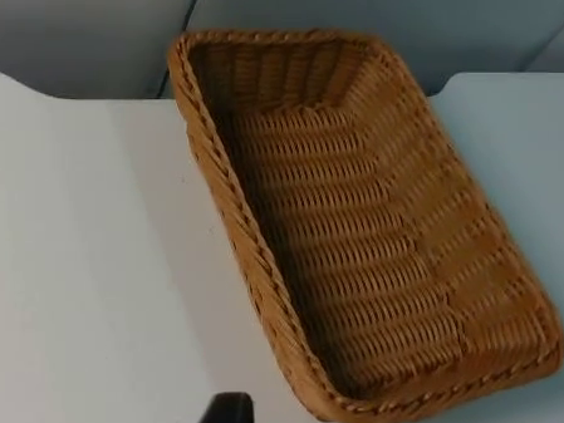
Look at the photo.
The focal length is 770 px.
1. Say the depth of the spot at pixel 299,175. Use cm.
58.4 cm
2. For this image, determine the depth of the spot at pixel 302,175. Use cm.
58.5 cm
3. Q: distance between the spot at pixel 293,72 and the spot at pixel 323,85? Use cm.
3.5 cm
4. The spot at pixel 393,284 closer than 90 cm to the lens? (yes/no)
yes
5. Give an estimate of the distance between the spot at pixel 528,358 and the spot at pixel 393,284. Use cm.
10.9 cm
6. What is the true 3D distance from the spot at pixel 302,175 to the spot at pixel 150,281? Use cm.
15.6 cm
